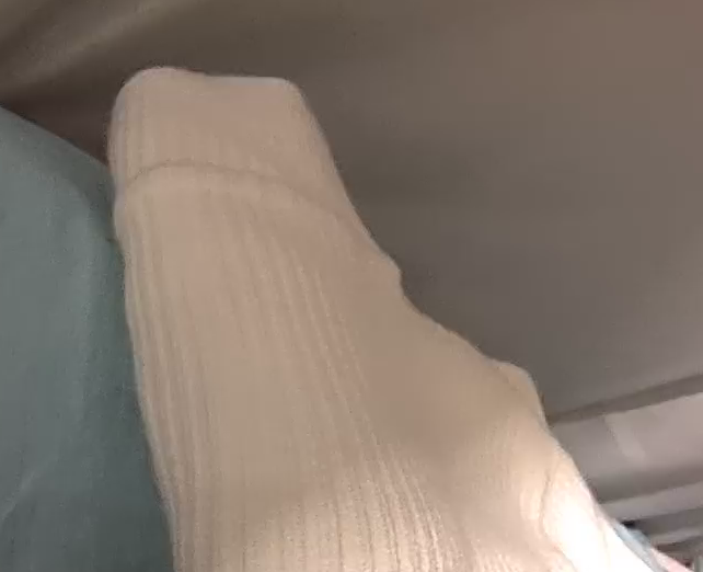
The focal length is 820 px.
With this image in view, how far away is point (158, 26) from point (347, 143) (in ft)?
0.288

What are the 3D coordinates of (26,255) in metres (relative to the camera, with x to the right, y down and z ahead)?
(-0.069, -0.008, 0.166)

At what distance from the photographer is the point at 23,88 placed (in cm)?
27.3

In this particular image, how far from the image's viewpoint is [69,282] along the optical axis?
172 mm

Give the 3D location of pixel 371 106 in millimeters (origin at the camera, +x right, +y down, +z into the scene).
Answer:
(8, -67, 298)

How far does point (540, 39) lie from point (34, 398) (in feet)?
0.669

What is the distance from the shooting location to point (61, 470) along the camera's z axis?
0.151 metres

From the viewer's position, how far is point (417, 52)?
27.7 cm

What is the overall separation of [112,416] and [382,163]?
18.6 centimetres

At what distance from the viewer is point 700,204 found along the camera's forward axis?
1.094 feet

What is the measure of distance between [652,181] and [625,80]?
0.059m

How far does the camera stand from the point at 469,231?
1.175ft

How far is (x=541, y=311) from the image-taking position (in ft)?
1.344

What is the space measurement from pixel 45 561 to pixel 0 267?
0.201 feet

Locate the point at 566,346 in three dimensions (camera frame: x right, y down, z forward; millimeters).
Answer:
(117, 31, 434)

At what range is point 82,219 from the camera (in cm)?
18.2

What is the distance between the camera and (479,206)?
1.134 feet

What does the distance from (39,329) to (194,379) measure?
3.9 centimetres
